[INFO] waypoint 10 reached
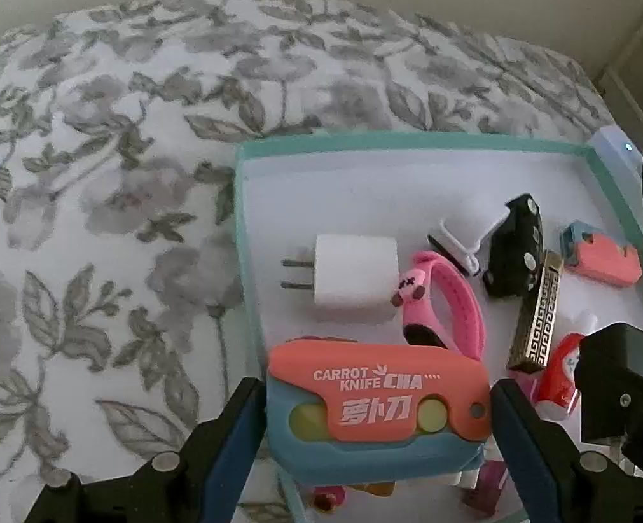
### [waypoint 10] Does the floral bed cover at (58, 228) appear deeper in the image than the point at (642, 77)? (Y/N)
N

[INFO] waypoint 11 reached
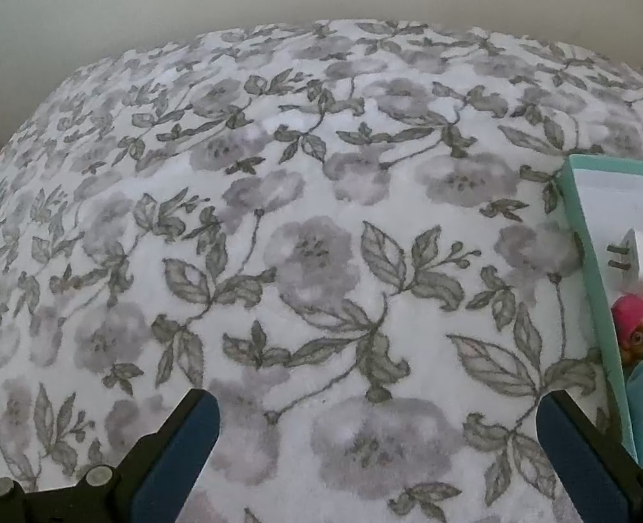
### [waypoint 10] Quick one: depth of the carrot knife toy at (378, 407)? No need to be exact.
roughly 0.10 metres

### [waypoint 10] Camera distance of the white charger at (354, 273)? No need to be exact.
roughly 0.19 metres

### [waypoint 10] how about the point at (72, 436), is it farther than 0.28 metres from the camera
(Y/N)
N

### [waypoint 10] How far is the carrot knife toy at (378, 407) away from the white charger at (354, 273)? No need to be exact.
roughly 0.09 metres

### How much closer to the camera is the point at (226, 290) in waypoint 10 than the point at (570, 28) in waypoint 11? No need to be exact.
0.18 metres

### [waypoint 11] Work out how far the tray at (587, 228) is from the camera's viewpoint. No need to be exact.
roughly 0.20 metres

